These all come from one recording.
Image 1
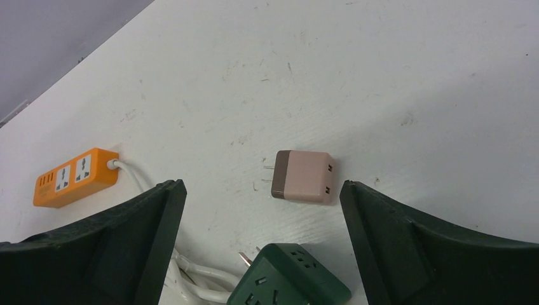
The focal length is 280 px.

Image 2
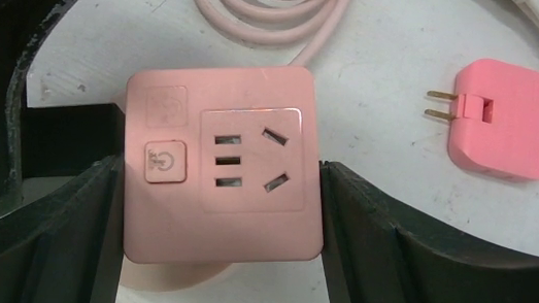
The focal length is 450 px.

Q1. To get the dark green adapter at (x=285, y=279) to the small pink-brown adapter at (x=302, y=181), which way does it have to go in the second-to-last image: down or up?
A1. up

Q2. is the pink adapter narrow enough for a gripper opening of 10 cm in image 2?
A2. yes

